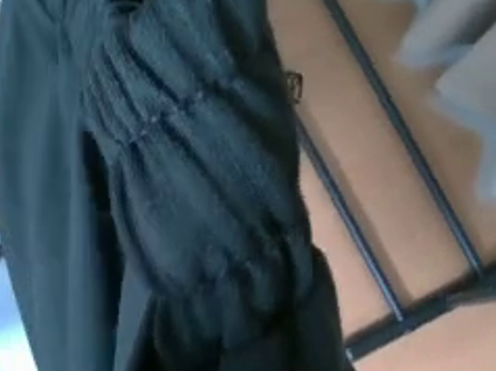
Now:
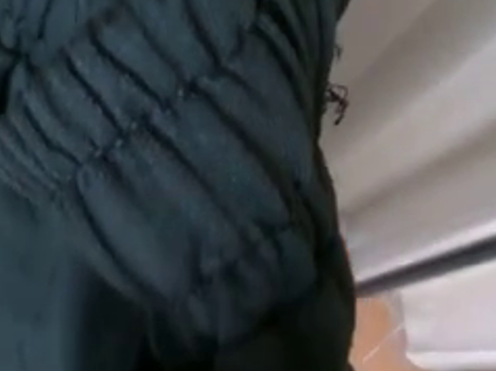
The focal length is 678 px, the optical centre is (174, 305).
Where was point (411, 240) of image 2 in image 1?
out of view
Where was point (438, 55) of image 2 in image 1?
out of view
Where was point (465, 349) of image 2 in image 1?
out of view
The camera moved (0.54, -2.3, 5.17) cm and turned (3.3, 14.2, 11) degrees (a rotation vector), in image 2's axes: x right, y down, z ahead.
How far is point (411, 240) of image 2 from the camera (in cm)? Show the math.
Match in image 1: out of view, so can't triangulate
Estimated depth ≈ 103.2 cm
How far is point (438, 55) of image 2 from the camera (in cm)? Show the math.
Match in image 1: out of view, so can't triangulate
Estimated depth ≈ 76.7 cm
